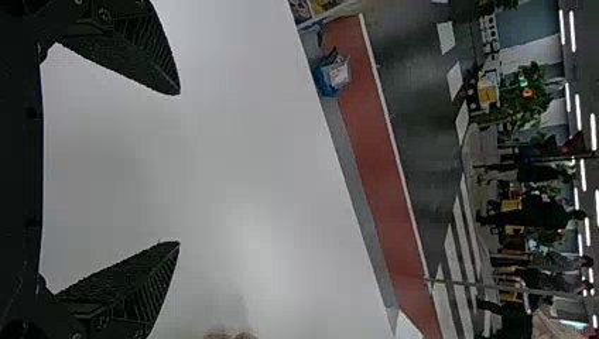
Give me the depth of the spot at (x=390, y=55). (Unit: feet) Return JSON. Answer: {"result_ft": 10.6}
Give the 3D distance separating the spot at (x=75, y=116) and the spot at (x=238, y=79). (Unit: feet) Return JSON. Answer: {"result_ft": 0.5}
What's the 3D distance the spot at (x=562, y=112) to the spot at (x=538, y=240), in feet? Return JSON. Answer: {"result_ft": 12.1}
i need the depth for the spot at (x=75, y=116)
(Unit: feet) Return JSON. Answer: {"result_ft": 0.7}
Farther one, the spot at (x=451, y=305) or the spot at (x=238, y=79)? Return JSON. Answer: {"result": "spot at (x=451, y=305)"}
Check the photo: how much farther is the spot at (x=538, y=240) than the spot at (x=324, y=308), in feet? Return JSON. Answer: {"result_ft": 18.7}
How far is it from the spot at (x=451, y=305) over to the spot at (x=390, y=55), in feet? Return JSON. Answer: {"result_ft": 10.9}
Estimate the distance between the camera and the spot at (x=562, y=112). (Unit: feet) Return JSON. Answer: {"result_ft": 24.9}
